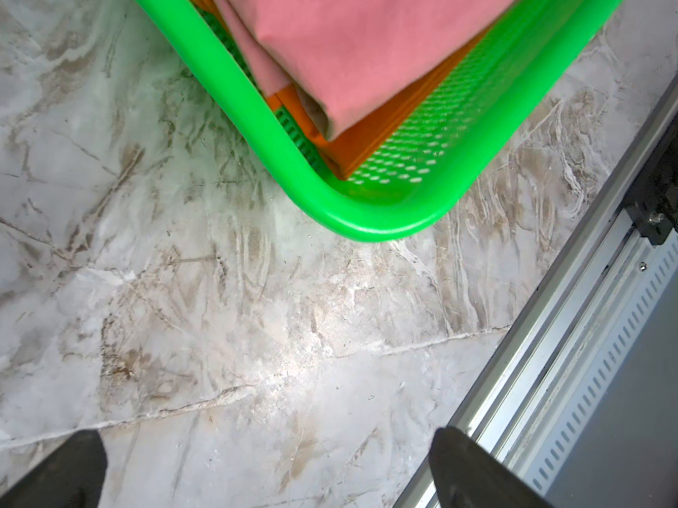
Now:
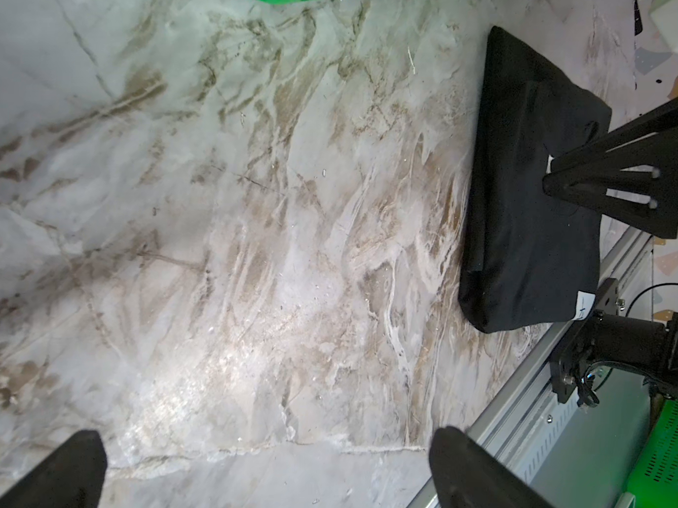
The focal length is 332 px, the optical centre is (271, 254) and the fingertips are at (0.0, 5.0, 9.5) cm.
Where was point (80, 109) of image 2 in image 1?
[101, 192]
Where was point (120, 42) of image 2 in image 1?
[107, 138]
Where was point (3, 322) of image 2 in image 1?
[109, 332]
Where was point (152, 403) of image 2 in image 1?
[214, 355]
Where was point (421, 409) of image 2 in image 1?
[457, 301]
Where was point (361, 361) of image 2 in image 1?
[375, 279]
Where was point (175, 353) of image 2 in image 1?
[217, 318]
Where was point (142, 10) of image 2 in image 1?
[112, 110]
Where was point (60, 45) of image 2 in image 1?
[77, 160]
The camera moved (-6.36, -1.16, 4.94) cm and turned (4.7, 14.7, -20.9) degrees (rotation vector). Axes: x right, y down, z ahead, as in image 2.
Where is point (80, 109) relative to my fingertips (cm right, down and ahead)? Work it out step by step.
In image 1: (101, 192)
Lens distortion: small
Without the rotation = (101, 192) rotated by (-4.7, -14.7, 20.9) degrees = (18, 129)
Shift in x = 18 − 80 = -62 px
Pixels from centre = 18 − 271 = -253 px
Depth = (focal length × move right − pixels from centre × move ahead) ÷ shift = (332 × (-6.36) − (-253) × 4.94) ÷ (-62) = (-2111.52 − (-1249.82)) ÷ (-62) = -861.7 ÷ (-62) = 13.9 cm
Right of the camera ≈ -8.0 cm
Down from the camera ≈ -5.7 cm
Offset = (right, down, depth) − fingertips = (-8.0, -5.7, 13.9) − (0.0, 5.0, 9.5) = (-8.0, -10.7, 4.4) cm
Between the fingers? no
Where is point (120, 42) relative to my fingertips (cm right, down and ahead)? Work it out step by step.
In image 1: (107, 138)
Lens distortion: small
Without the rotation = (107, 138) rotated by (-4.7, -14.7, 20.9) degrees = (52, 79)
Shift in x = 52 − 120 = -68 px
Pixels from centre = 52 − 271 = -219 px
Depth = (focal length × move right − pixels from centre × move ahead) ÷ shift = (332 × (-6.36) − (-219) × 4.94) ÷ (-68) = (-2111.52 − (-1081.86)) ÷ (-68) = -1029.66 ÷ (-68) = 15.1 cm
Right of the camera ≈ -6.9 cm
Down from the camera ≈ -9.1 cm
Offset = (right, down, depth) − fingertips = (-6.9, -9.1, 15.1) − (0.0, 5.0, 9.5) = (-6.9, -14.1, 5.6) cm
Between the fingers? no
